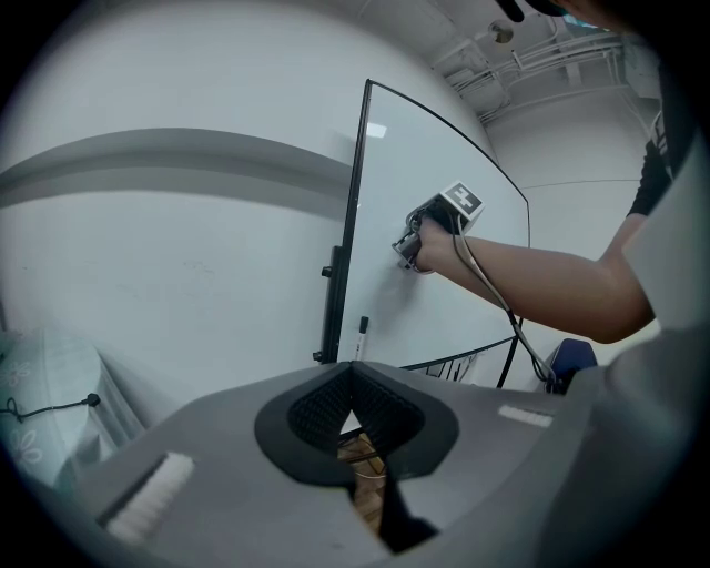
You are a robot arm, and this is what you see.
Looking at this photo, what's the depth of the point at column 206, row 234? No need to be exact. Somewhere near 45 centimeters.
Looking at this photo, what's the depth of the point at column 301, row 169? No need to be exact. Somewhere near 55 centimeters.
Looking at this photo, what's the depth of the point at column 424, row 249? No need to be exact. Somewhere near 27 centimeters.
